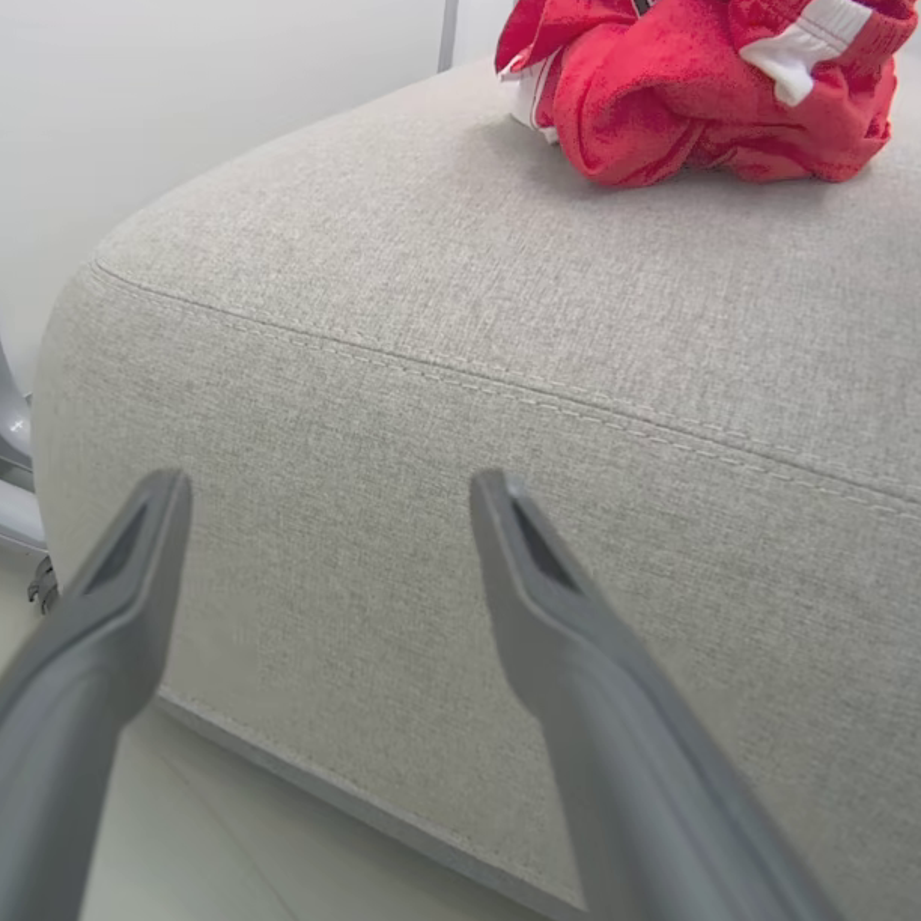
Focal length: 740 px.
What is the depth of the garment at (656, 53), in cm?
29.7
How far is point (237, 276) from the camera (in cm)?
29.5
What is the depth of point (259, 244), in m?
0.305
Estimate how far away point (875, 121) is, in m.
0.317
